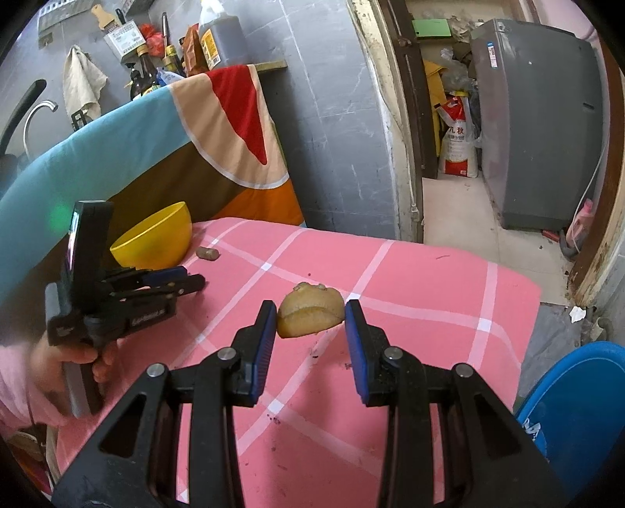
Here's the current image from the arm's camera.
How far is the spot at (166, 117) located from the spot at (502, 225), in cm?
Around 116.5 cm, point to point.

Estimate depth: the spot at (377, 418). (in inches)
4.1 in or so.

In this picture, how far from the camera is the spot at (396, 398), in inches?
Looks like 2.1 in.

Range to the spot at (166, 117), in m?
Roughly 0.285 m.

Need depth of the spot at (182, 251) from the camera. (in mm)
Depth: 297 mm.

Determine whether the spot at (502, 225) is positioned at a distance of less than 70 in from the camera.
Yes

